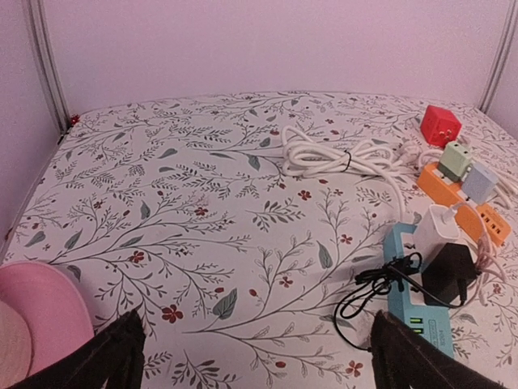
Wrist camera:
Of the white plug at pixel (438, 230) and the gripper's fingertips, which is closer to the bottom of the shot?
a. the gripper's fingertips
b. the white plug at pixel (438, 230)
a.
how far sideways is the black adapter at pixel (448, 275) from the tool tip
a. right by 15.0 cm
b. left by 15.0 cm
a.
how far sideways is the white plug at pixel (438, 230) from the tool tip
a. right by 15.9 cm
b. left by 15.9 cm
a.
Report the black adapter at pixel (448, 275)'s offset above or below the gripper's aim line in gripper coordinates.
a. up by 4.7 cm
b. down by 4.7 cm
b.
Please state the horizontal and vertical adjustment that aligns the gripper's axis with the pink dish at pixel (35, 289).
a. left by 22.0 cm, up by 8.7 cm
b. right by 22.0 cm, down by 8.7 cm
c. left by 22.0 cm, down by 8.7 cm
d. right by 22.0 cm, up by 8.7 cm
c.
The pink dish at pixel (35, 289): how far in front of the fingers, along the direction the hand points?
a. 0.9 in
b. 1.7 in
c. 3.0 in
c.
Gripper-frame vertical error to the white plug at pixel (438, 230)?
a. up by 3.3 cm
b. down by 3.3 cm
b.
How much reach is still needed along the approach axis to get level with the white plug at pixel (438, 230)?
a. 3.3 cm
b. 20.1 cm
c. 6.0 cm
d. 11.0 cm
d.
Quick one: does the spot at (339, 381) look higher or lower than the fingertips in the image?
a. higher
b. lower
b.
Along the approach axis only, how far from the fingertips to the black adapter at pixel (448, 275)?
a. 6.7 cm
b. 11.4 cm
a.
